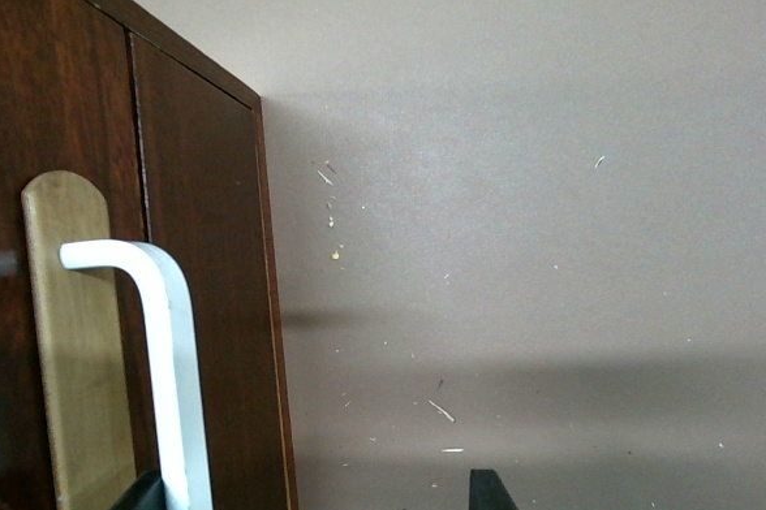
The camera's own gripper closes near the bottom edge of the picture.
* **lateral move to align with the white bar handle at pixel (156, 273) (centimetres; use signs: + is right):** -4.1
